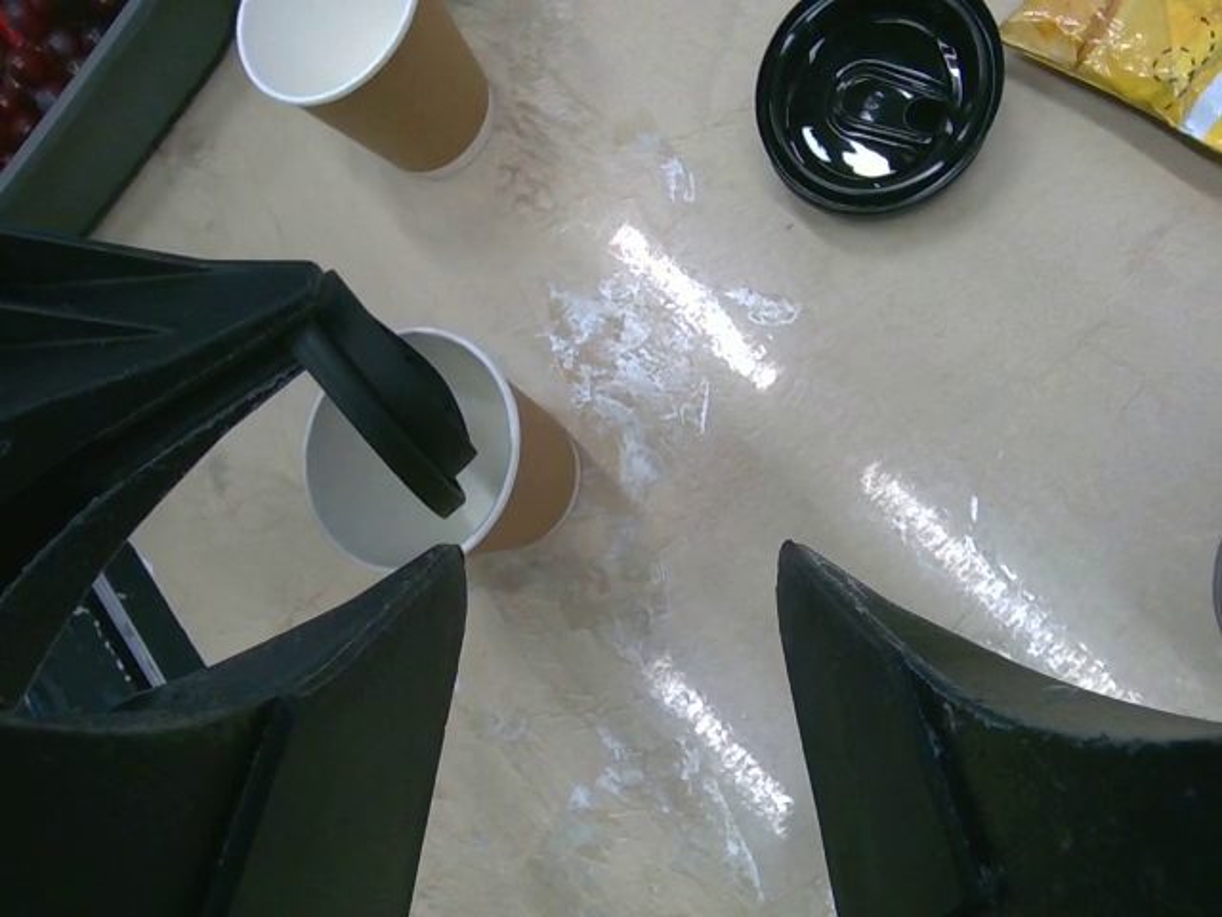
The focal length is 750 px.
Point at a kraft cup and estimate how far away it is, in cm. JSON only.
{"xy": [388, 71], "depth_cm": 29.7}
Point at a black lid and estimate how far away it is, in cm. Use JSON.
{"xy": [881, 90], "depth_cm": 29.7}
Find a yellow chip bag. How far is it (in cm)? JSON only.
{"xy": [1152, 52], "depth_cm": 26.5}
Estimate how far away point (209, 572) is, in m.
0.40
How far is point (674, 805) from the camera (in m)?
0.31
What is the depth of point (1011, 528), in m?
0.28
